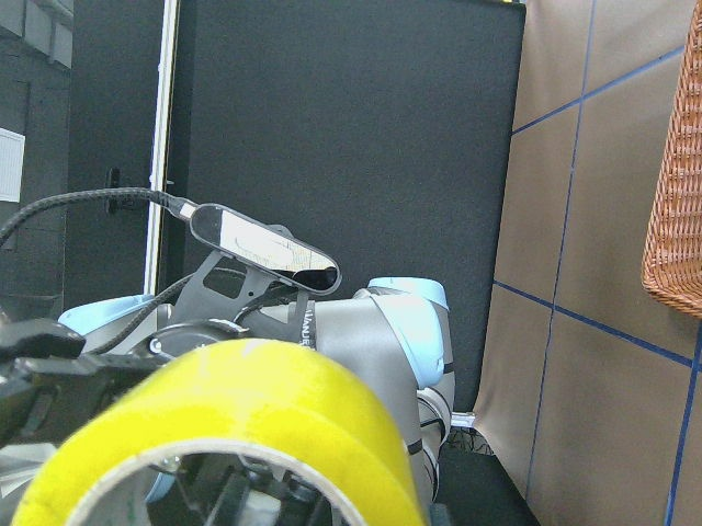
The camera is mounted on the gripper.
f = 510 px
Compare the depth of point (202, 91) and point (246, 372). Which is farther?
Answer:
Point (202, 91).
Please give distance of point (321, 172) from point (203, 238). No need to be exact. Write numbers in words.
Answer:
One hundred ten centimetres.
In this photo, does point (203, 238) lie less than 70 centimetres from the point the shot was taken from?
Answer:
Yes.
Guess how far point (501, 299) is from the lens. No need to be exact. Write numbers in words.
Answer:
One hundred thirty centimetres.
